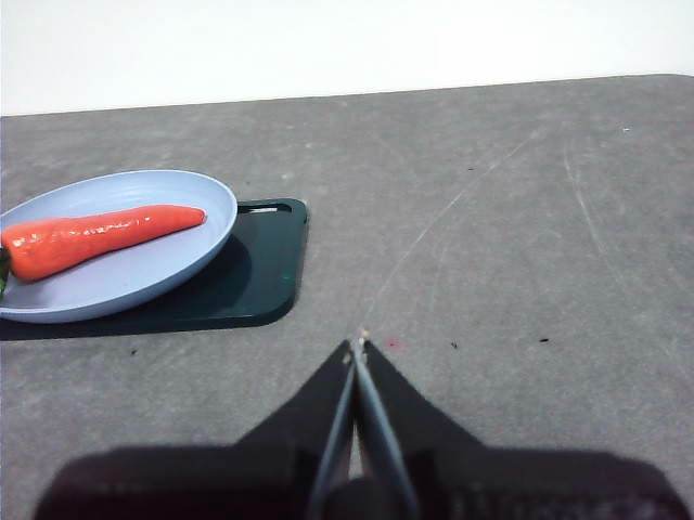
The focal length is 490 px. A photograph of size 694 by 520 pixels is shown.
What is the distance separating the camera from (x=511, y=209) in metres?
0.42

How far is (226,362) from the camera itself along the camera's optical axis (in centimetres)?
29.4

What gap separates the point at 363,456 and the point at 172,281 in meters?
0.24

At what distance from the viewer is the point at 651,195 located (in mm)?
420

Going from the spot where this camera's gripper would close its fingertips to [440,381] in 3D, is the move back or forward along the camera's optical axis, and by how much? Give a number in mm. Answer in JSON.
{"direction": "forward", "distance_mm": 147}

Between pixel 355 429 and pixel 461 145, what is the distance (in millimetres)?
467

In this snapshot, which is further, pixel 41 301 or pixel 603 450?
pixel 41 301

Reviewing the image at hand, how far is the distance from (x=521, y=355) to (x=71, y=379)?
264 millimetres

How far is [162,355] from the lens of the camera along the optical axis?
303 mm

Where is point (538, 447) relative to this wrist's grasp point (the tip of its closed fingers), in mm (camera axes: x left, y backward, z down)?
(-86, -110, 61)

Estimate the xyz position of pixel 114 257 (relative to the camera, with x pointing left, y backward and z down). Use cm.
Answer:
(18.5, -37.8, -0.1)

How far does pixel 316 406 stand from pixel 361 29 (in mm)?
686

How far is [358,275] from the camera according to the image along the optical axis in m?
0.36

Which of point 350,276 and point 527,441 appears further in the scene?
point 350,276

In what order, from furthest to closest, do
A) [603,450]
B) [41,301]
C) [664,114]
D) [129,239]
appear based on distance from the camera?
[664,114] > [129,239] > [41,301] > [603,450]

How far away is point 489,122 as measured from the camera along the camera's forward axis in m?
0.59

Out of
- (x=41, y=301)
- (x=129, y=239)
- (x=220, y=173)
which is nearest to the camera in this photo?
(x=41, y=301)

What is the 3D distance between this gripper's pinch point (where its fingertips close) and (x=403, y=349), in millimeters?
173

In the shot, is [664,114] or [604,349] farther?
[664,114]

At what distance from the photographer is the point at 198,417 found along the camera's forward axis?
0.862 feet

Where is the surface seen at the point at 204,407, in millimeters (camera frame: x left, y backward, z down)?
(83, -268, 82)

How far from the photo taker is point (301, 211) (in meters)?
0.43

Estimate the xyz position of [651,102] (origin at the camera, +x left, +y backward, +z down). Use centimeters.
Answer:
(-37.0, -61.5, -19.6)

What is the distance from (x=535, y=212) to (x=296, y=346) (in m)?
0.24

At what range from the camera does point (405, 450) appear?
0.08 meters

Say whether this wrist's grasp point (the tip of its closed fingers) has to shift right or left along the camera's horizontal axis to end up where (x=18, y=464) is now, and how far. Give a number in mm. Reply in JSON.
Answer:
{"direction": "left", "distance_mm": 171}

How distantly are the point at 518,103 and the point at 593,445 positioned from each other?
0.52m
